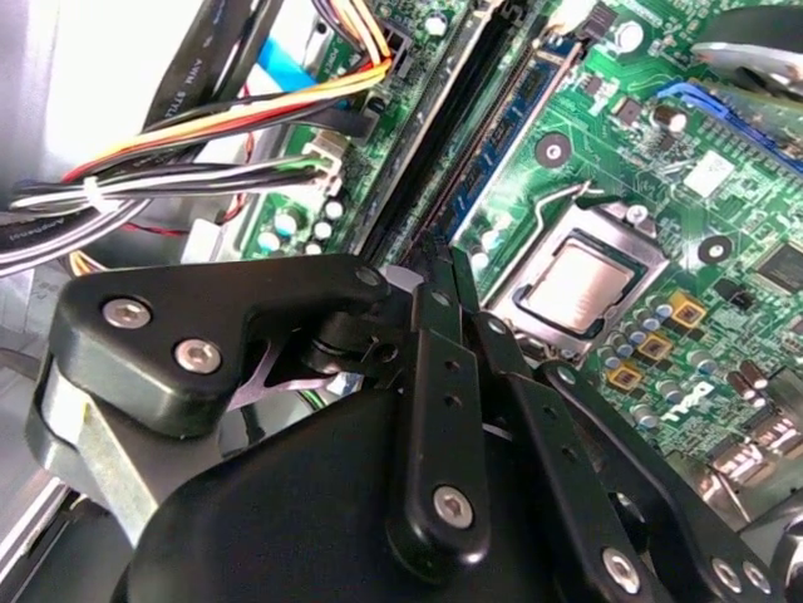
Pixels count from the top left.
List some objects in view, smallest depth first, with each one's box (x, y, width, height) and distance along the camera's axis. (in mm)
- black ribbon cable: [146, 0, 104, 127]; 110 mm
- multicolored wire bundle: [0, 0, 391, 276]; 123 mm
- black ribbon cable: [0, 212, 85, 41]; 127 mm
- blue RAM memory stick: [437, 38, 144, 202]; 151 mm
- silver computer processor: [486, 204, 183, 152]; 189 mm
- green computer motherboard: [324, 0, 479, 484]; 209 mm

